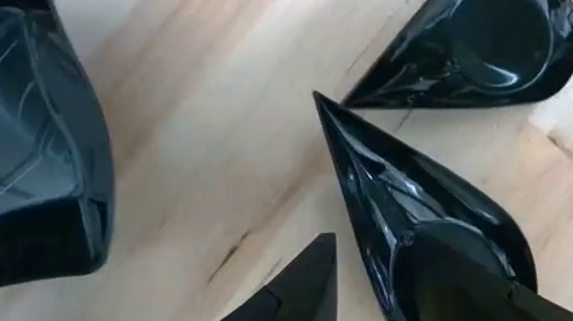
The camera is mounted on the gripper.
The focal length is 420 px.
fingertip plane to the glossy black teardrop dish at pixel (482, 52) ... 0.045 m
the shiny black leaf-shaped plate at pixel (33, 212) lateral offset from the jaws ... left 0.075 m
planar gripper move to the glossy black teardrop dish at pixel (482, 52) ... right 0.034 m / up 0.049 m
